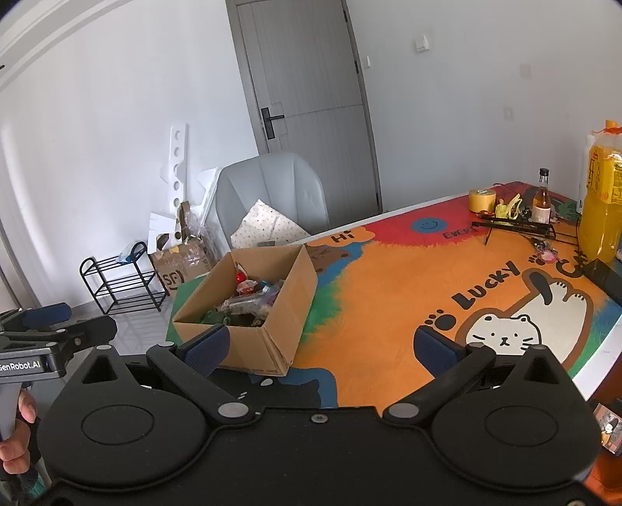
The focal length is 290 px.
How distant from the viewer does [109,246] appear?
6.074 ft

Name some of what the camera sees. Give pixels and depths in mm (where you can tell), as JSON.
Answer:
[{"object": "black rack", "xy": [513, 226], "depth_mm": 575}, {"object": "small brown bottle", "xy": [541, 199], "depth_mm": 544}, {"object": "yellow tape roll", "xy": [482, 201], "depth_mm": 671}, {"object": "colourful table mat", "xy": [389, 304], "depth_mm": 470}, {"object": "open cardboard box", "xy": [272, 319], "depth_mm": 346}, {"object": "large orange drink bottle", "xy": [601, 202]}]

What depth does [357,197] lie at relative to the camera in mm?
2290

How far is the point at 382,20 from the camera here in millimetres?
1293

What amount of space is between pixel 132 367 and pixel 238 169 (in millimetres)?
1255

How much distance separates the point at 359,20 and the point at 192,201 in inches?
69.32

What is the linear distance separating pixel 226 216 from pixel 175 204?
35.43 inches

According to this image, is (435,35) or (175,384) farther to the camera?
(435,35)

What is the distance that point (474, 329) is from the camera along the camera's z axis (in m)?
0.375

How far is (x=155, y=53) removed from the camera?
1389mm

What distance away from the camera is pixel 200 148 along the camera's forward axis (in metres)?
1.792

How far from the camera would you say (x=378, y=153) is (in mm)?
2106

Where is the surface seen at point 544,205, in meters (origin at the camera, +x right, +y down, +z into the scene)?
(0.545, -0.126, 0.543)

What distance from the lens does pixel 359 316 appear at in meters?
0.459

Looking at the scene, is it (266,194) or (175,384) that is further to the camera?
(266,194)

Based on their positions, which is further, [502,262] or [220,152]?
[220,152]

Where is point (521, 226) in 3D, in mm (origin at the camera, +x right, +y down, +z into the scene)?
(482, -73, 572)

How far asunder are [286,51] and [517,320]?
2078mm
